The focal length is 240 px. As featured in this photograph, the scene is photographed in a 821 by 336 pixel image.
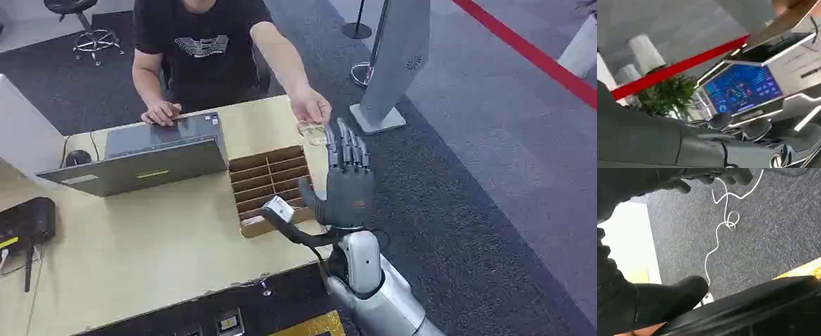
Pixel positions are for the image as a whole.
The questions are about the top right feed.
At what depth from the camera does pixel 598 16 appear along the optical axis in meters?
2.244

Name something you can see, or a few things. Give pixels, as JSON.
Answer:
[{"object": "card", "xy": [788, 22]}]

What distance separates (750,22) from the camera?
1324 millimetres

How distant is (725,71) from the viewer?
9.032 m

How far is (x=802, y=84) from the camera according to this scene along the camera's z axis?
21.445 ft

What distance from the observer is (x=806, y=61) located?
614.2cm

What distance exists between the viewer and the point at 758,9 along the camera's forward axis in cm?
131.7
